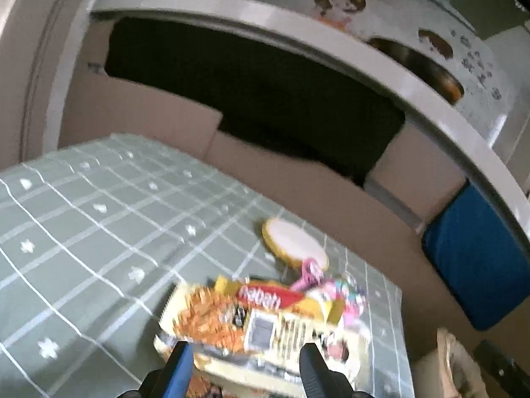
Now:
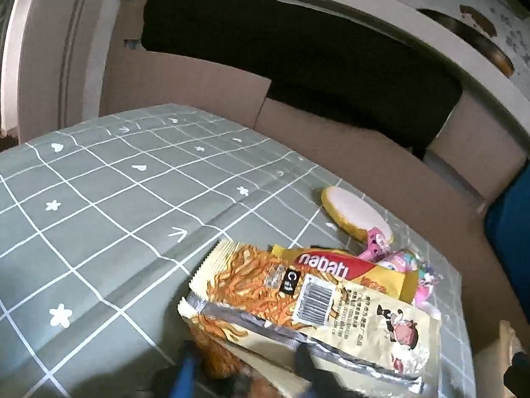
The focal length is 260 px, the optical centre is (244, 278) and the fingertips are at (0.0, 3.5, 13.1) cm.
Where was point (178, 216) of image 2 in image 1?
[136, 258]
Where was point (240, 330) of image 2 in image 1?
[204, 358]
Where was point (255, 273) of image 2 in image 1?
[211, 311]
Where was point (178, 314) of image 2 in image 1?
[153, 349]
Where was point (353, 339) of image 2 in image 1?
[294, 359]
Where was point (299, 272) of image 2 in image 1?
[246, 308]
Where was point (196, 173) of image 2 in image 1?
[150, 212]
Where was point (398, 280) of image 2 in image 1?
[325, 307]
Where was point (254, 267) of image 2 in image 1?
[210, 306]
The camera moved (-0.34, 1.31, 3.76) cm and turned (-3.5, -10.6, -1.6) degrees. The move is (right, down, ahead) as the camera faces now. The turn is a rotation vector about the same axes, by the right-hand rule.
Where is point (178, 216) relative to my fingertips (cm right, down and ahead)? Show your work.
In image 1: (136, 258)
Lens distortion: small
Without the rotation = (136, 258) rotated by (3.5, 10.6, 1.6) degrees = (189, 241)
Parallax in y = 241 - 216 = 25 px
Pixels from centre = 241 - 278 = -37 px
Depth = (focal length × move down - pixels from centre × move ahead) / parallax = (260 × 1.31 - (-37) × 3.76) / 25 = (340.6 - (-139.12)) / 25 = 479.72 / 25 = 19.2 cm
Right of the camera ≈ -5.1 cm
Down from the camera ≈ -4.8 cm
Offset = (right, down, depth) - fingertips = (-5.1, -4.8, 19.2) - (0.0, 3.5, 13.1) = (-5.1, -8.3, 6.1) cm
Would closing now pinch that exact spot? no
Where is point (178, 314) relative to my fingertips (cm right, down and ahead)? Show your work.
In image 1: (153, 349)
Lens distortion: too large to triangulate
Estimated depth ≈ 13.7 cm
Right of the camera = (x - centre x) × depth / focal length = (178 - 244) × 13.7 / 260 = -3.5 cm
Down from the camera = (y - centre y) × depth / focal length = (314 - 278) × 13.7 / 260 = 1.9 cm
Offset = (right, down, depth) - fingertips = (-3.5, 1.9, 13.7) - (0.0, 3.5, 13.1) = (-3.5, -1.6, 0.6) cm
Would closing now pinch that exact spot? maybe
